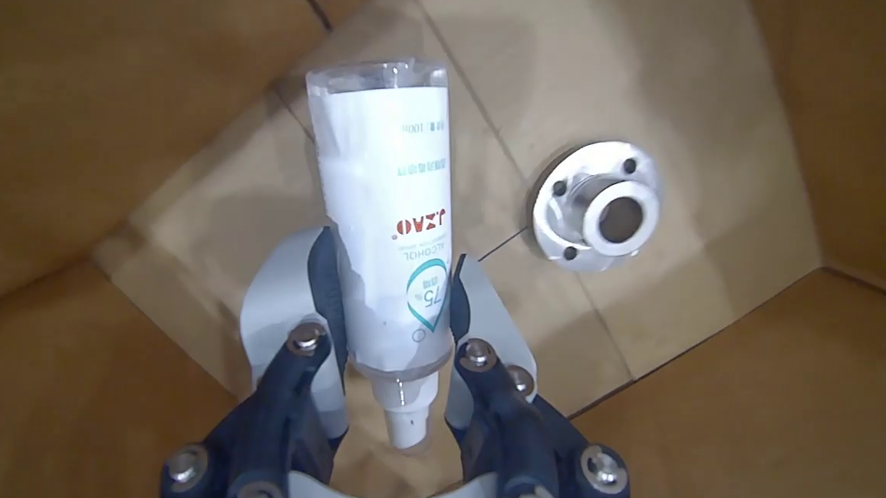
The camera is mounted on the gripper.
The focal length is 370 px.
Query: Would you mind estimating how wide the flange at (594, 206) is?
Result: 4.9 cm
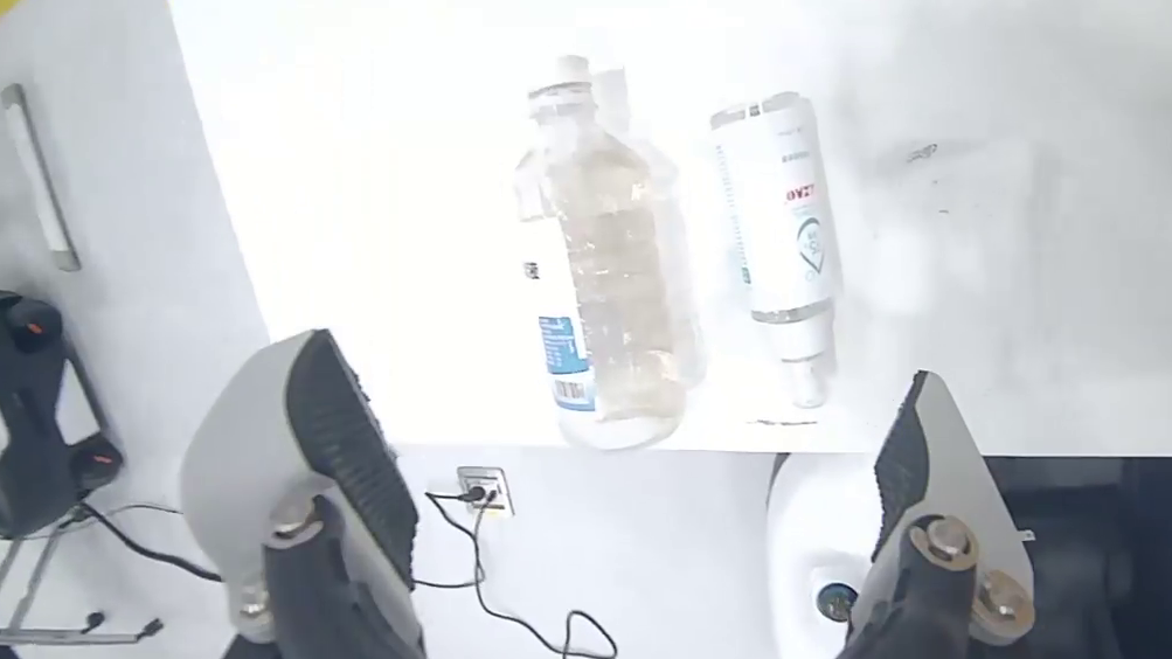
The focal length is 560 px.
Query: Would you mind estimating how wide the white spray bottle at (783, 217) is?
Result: 4.2 cm
